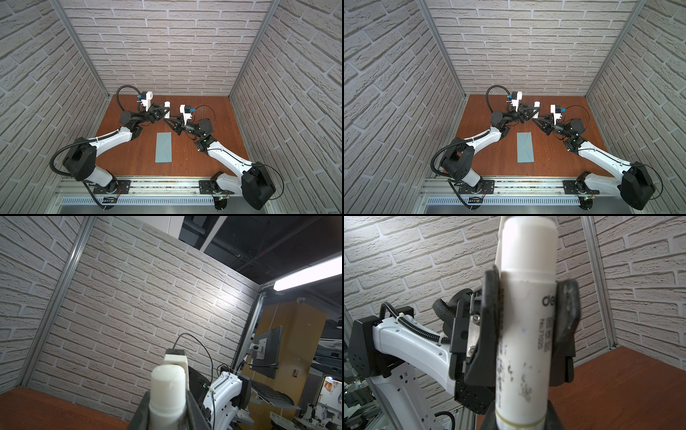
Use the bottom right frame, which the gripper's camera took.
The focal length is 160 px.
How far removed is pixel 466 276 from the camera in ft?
2.149

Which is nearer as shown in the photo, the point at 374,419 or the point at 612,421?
the point at 612,421

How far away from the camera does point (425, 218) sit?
23.47 inches

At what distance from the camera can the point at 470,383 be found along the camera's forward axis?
0.108 metres

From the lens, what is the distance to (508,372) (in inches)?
2.54

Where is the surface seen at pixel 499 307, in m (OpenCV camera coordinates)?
(-0.006, -0.005, 0.061)

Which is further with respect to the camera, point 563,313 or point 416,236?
point 416,236

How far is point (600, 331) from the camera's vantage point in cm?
82.0

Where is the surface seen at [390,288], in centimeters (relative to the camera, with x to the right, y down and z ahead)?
(-46.6, -12.2, 62.3)

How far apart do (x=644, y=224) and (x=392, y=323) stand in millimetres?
732

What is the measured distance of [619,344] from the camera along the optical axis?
810mm

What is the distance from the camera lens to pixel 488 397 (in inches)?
8.63

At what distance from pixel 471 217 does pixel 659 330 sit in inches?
31.55

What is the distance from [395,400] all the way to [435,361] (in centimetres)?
17.8

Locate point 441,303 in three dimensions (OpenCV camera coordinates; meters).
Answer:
(-0.093, -0.024, 0.210)

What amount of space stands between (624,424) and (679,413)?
0.132m

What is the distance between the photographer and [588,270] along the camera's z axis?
0.751m

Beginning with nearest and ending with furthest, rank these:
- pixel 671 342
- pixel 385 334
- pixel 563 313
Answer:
pixel 563 313, pixel 385 334, pixel 671 342

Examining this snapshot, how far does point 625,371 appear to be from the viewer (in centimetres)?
59.9

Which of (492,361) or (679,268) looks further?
(679,268)

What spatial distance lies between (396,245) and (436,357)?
0.556m

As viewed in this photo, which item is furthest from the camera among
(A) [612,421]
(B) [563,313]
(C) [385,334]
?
(A) [612,421]

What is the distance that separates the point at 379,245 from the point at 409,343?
0.529 metres
